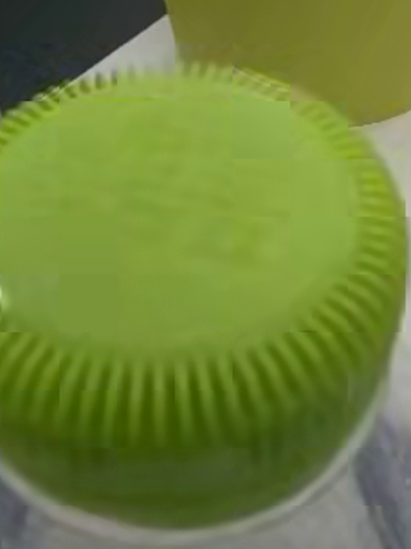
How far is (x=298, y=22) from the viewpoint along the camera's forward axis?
297 mm

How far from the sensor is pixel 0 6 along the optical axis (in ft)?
5.901

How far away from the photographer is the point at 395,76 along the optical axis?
32.9 cm

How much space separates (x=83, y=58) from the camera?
163.4 centimetres

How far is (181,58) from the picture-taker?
38.3 centimetres

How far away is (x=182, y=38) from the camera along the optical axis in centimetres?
35.6

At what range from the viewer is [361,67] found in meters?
0.319

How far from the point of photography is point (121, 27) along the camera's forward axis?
1.690 meters
